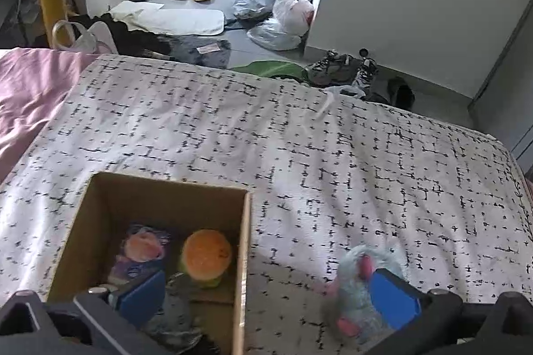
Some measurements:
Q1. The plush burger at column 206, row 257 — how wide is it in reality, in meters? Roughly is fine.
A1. 0.05

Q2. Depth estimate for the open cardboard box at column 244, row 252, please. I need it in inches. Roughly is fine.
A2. 10

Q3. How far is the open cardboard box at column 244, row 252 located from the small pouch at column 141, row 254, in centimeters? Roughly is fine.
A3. 12

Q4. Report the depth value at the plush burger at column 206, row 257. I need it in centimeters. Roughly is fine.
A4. 31

